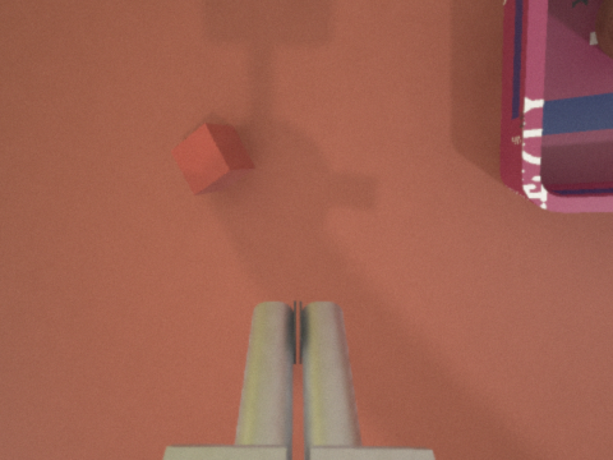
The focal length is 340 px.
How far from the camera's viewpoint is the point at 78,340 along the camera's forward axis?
1.153ft

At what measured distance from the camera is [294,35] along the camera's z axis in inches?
8.27

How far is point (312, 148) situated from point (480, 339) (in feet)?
0.503

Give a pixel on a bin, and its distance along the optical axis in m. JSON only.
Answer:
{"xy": [593, 116], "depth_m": 0.168}

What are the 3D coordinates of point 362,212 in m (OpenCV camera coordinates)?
(0.034, -0.011, 0.218)

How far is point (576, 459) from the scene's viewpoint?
8.03 inches

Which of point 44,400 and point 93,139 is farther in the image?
point 44,400

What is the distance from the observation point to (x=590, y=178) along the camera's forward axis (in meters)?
0.173

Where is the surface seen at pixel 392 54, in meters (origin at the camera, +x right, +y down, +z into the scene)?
(0.047, -0.097, 0.194)

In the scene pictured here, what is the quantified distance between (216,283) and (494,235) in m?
0.194

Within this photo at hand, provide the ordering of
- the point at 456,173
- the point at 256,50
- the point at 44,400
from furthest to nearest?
1. the point at 44,400
2. the point at 256,50
3. the point at 456,173

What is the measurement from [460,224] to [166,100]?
0.719 ft

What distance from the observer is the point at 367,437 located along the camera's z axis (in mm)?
250

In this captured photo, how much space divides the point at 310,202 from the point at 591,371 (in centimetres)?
18.0

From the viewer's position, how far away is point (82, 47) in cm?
27.0

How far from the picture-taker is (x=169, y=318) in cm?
29.7

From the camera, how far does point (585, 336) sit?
190 mm

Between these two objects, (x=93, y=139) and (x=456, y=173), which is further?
(x=93, y=139)
